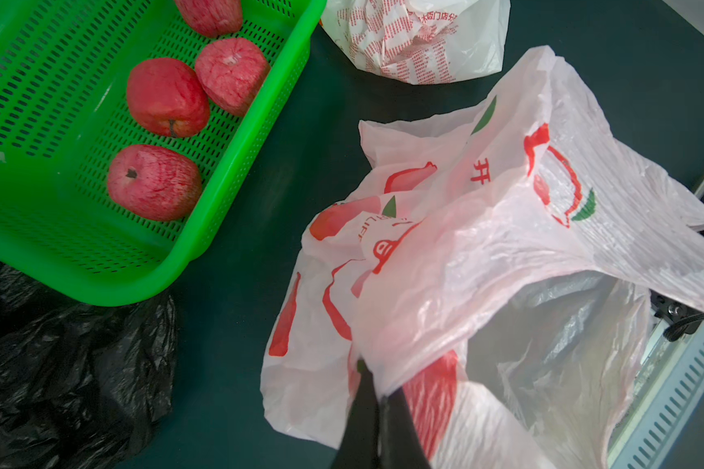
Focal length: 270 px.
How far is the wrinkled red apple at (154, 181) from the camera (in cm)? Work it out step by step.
Real size ~ 6.7 cm
Edges: (139, 215), (169, 150)
Size in pixels = sqrt((169 - 139)**2 + (215 - 150)**2) = 72 px
Distance from the camera = focal length * real size / size in pixels = 270 * 6.7 / 72 = 25.1 cm
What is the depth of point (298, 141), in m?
0.34
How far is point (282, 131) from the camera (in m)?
0.34
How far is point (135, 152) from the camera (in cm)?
26.5
